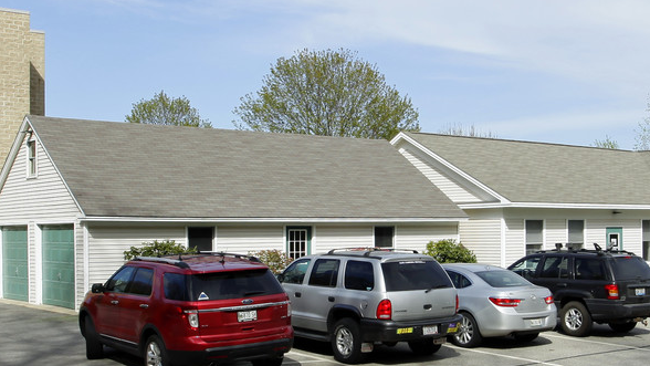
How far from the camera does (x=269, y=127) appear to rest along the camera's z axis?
54.6m

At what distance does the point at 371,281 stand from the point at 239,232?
413 inches

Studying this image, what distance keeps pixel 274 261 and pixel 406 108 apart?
32463mm

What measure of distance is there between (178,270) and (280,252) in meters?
13.1

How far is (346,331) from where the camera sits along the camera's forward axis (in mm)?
15030

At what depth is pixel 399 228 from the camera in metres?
28.9

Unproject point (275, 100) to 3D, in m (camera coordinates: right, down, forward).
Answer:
(-3.09, -5.12, 54.14)

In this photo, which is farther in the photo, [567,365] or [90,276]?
[90,276]

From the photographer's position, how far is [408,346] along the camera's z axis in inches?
651

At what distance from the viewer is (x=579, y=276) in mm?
18941

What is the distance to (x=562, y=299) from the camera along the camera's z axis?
752 inches

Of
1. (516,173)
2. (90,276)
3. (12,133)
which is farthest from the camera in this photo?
(12,133)

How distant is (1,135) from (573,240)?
25.0 m

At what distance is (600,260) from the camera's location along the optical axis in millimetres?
18652

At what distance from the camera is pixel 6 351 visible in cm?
1587

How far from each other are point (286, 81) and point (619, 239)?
25.3 m

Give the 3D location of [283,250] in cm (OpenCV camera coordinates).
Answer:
(-124, 199, 2582)

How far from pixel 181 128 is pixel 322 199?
21.0ft

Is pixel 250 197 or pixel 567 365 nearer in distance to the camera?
pixel 567 365

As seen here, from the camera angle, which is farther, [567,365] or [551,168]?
[551,168]

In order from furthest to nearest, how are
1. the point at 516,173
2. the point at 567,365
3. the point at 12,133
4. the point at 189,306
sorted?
1. the point at 12,133
2. the point at 516,173
3. the point at 567,365
4. the point at 189,306

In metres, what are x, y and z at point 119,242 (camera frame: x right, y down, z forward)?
(-5.31, 1.55, 22.35)

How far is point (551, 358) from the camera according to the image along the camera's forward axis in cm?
1575
